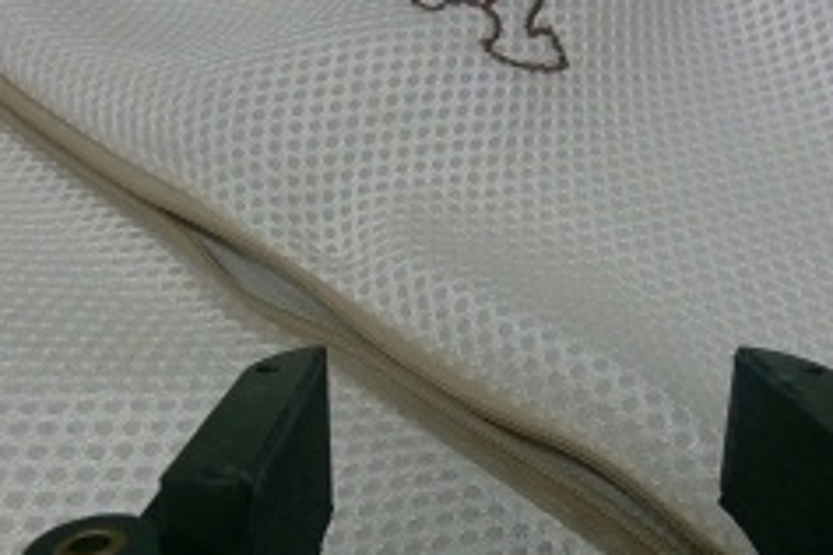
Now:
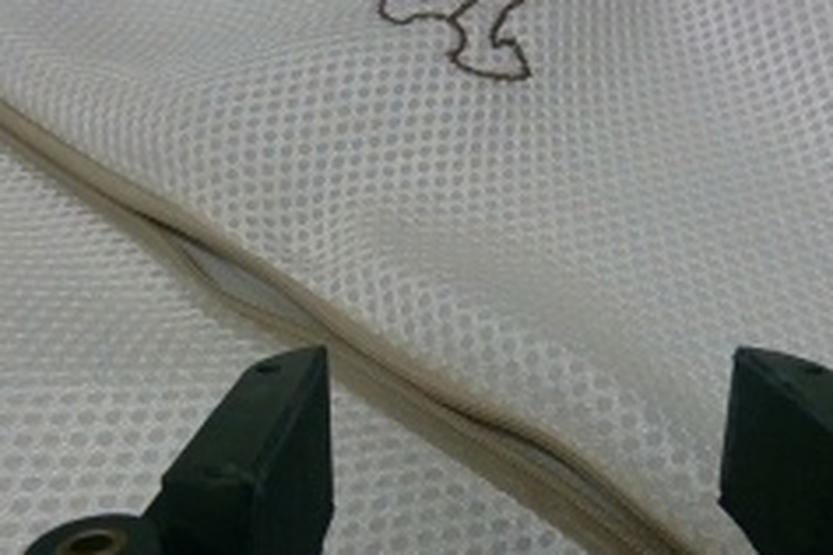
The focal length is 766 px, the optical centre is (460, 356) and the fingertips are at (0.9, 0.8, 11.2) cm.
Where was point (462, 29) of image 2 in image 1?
[496, 17]
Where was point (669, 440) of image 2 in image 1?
[698, 441]
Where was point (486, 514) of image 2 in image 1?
[505, 517]
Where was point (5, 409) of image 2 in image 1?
[16, 417]
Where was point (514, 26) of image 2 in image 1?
[551, 14]
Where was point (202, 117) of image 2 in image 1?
[223, 106]
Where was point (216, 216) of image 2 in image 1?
[238, 212]
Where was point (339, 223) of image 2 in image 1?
[368, 220]
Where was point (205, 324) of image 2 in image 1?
[226, 326]
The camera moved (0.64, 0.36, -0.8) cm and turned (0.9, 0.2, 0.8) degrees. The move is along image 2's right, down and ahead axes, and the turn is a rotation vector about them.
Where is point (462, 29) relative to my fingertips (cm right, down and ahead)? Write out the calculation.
Same point in image 1: (496, 17)
Lens distortion: small
Corrected for the turn = (496, 17) rotated by (-0.9, -0.2, -0.8) degrees = (488, 31)
Shift in x = 488 - 462 = 26 px
Pixels from centre = 488 - 460 = 28 px
Depth = (focal length * move right - pixels from centre * move ahead) / shift = (766 * 0.64 - 28 * (-0.8)) / 26 = (490.24 - (-22.4)) / 26 = 512.64 / 26 = 19.7 cm
Right of the camera = (x - centre x) * depth / focal length = (462 - 460) * 19.7 / 766 = 0.1 cm
Down from the camera = (y - centre y) * depth / focal length = (29 - 356) * 19.7 / 766 = -8.4 cm
From the fingertips = (right, down, depth) - fingertips = (0.1, -8.4, 19.7) - (0.9, 0.8, 11.2) = (-0.8, -9.2, 8.5) cm
Between the fingers? no
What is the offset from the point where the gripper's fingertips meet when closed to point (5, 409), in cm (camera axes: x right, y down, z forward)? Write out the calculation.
Same point in image 1: (16, 417)
Lens distortion: small
Corrected for the turn = (16, 417) rotated by (-0.9, -0.2, -0.8) degrees = (13, 435)
Shift in y = 435 - 409 = 26 px
Pixels from centre = 435 - 356 = 79 px
Depth = (focal length * move down - pixels from centre * move ahead) / shift = (766 * 0.36 - 79 * (-0.8)) / 26 = (275.76 - (-63.2)) / 26 = 338.96 / 26 = 13.0 cm
Right of the camera = (x - centre x) * depth / focal length = (5 - 460) * 13.0 / 766 = -7.7 cm
Down from the camera = (y - centre y) * depth / focal length = (409 - 356) * 13.0 / 766 = 0.9 cm
From the fingertips = (right, down, depth) - fingertips = (-7.7, 0.9, 13.0) - (0.9, 0.8, 11.2) = (-8.6, 0.1, 1.8) cm
Between the fingers? no
